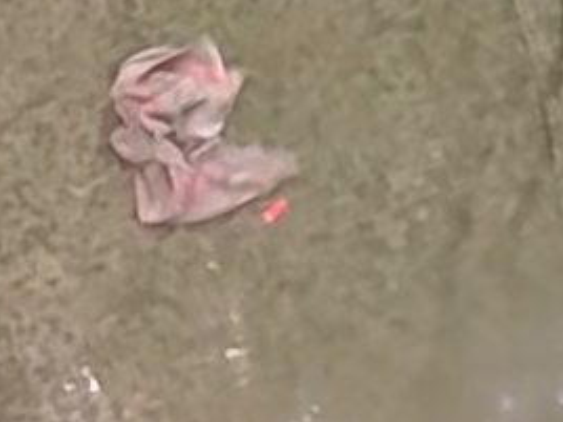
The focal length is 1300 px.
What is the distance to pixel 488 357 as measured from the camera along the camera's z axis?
46.85 inches

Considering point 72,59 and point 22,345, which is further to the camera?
point 72,59

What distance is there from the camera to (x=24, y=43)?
130.9 centimetres

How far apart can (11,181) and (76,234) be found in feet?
0.285

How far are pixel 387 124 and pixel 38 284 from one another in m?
0.378

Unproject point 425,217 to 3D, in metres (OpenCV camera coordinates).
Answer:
(0.135, 0.006, 1.258)

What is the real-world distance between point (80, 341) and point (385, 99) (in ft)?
1.291

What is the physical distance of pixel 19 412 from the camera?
1.121 metres

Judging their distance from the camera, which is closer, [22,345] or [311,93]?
[22,345]

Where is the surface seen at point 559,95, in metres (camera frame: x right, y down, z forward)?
(0.272, -0.114, 1.326)

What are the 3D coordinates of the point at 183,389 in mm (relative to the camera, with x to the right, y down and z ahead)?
(-87, 159, 1158)

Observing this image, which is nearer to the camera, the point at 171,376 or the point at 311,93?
the point at 171,376

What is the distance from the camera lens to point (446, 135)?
1.299 meters

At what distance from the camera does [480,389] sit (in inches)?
46.22

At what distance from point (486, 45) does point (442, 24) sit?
49 mm

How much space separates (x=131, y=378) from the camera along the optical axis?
115.3 centimetres

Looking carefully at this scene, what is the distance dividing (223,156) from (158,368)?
0.708ft

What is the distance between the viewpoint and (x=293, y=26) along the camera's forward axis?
1340 mm

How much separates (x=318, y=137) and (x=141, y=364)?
28.9 cm

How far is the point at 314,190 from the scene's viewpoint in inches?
49.43

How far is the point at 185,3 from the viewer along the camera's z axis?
1.338m
